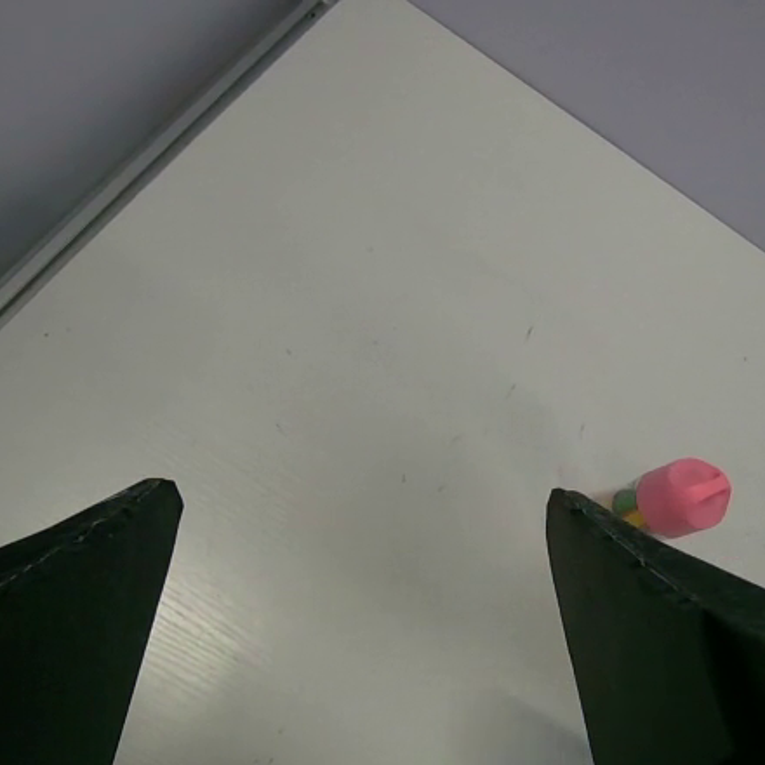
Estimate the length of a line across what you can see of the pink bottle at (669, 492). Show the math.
Physical size ≈ 3.8 cm
Edges: (660, 469), (687, 533)
Size in the image = √((687 - 660)² + (533 - 469)²) = 69 px
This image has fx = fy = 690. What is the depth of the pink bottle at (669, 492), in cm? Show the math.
Distance = focal length × physical size / size in the image = 690 × 3.8 / 69 = 38.0 cm
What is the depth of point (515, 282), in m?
0.558
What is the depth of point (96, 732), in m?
0.112
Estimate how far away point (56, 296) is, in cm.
43.0
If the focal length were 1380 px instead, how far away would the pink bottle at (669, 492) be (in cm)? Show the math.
Distance = focal length × physical size / size in the image = 1380 × 3.8 / 69 = 76.0 cm
